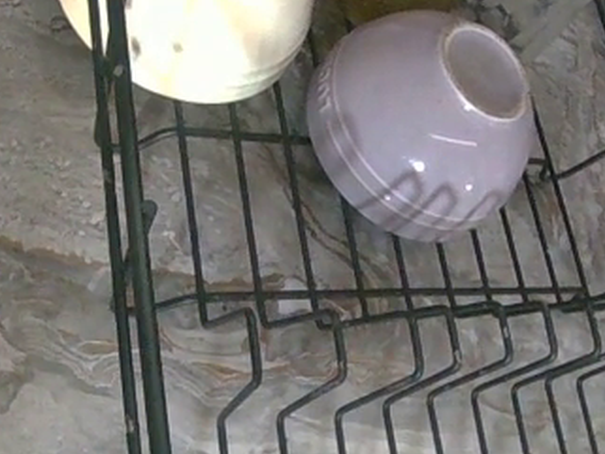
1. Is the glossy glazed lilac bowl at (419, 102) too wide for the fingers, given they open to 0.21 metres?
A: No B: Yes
A: No
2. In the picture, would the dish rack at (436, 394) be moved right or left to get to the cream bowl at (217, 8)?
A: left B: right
A: left
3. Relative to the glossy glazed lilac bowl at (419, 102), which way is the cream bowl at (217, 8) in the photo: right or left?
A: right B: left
B: left
